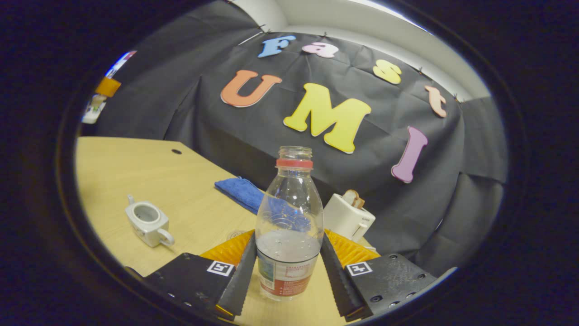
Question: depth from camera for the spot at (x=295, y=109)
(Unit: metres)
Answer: It's 0.671 m away.

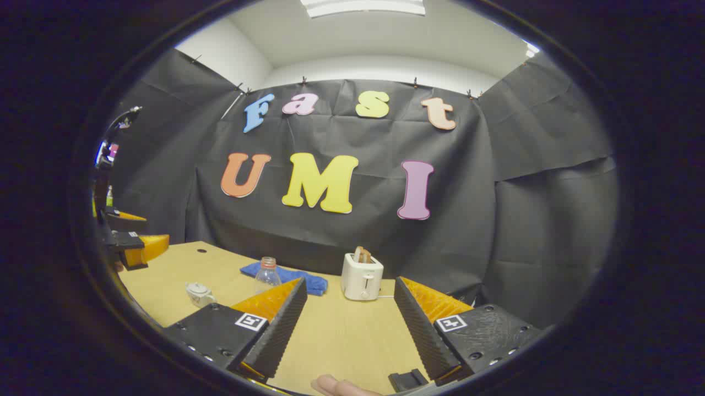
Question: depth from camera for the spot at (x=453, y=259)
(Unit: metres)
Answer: It's 0.671 m away.

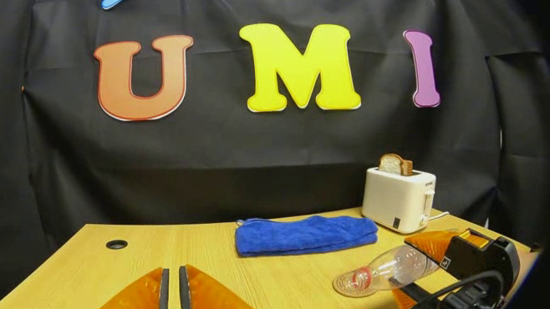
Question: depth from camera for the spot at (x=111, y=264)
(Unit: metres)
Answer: It's 0.418 m away.

